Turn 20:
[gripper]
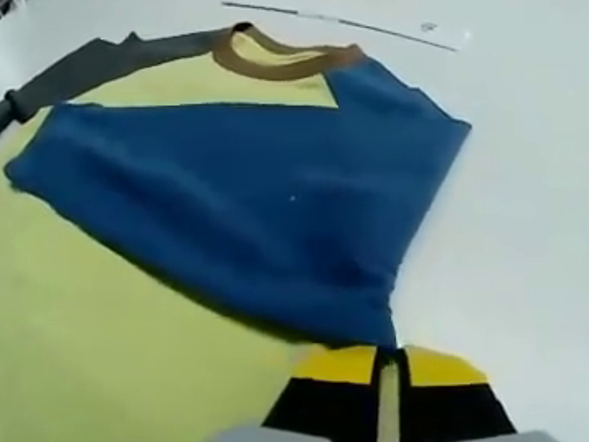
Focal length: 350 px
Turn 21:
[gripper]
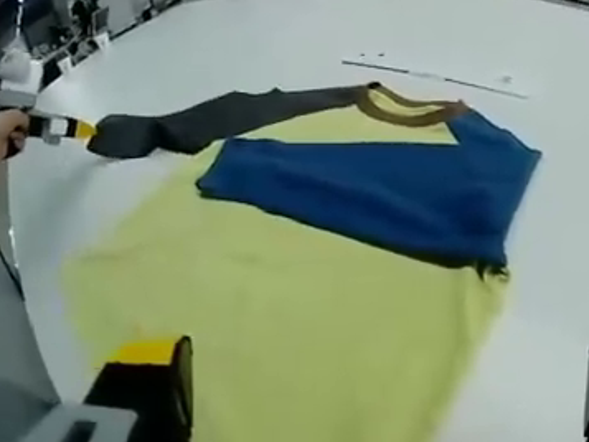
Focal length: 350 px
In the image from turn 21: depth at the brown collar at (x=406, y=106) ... 36.7cm.
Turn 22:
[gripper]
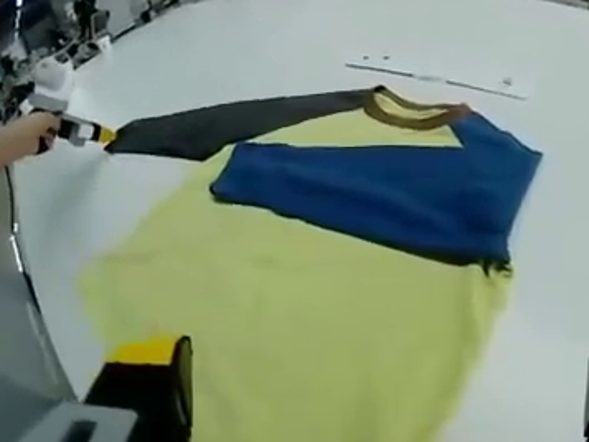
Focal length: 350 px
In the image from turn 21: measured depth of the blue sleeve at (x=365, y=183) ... 29.3cm.
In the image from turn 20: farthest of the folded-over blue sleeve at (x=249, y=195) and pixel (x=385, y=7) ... Pixel (x=385, y=7).
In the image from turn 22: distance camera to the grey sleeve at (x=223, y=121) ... 47.5cm.
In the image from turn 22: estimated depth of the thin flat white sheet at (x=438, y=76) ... 42.7cm.
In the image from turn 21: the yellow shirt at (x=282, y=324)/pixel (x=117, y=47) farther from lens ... Pixel (x=117, y=47).
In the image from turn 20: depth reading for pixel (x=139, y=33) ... 34.2cm.
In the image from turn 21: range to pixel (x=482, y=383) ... 16.6cm.
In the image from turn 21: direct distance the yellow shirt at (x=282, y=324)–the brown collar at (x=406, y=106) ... 27.7cm.
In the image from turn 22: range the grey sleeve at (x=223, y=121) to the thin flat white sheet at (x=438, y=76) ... 31.1cm.
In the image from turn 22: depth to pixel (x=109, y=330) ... 28.8cm.
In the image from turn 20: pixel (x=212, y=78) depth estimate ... 24.3cm.
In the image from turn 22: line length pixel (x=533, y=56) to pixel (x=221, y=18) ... 99.2cm.
